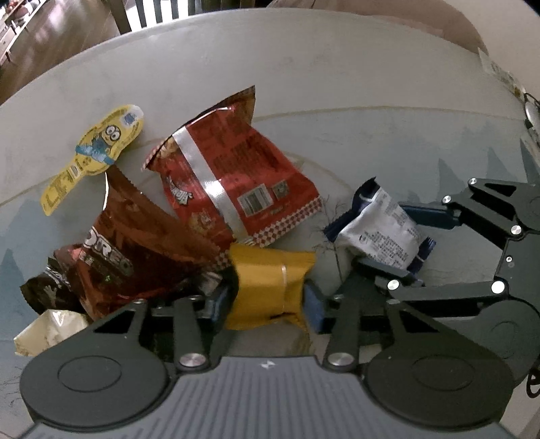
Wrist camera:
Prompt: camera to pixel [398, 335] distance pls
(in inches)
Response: 2.6 in

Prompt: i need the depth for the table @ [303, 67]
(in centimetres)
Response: 21.6 cm

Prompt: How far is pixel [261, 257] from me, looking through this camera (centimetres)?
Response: 15.0 cm

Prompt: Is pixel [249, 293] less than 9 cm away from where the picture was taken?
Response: no

